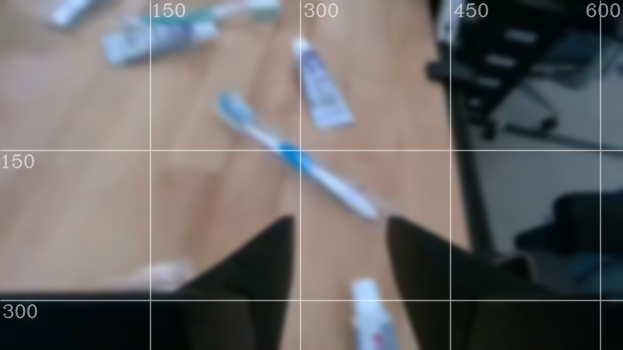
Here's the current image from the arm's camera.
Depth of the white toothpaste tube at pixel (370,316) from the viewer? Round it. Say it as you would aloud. nineteen centimetres
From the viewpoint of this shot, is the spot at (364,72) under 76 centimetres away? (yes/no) yes
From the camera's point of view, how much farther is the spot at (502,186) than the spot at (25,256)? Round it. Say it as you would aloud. one hundred eighteen centimetres
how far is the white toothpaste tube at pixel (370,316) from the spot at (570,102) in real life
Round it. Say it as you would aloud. two hundred nineteen centimetres
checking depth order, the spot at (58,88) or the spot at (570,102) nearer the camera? the spot at (58,88)
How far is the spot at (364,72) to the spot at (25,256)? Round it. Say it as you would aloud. thirty-one centimetres
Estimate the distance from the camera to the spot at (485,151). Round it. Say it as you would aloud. one hundred forty-seven centimetres
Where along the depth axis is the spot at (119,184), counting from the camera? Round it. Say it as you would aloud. twenty-two centimetres
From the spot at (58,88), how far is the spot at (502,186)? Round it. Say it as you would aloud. one hundred fifty-three centimetres
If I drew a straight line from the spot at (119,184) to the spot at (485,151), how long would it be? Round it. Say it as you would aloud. one hundred fifty-six centimetres
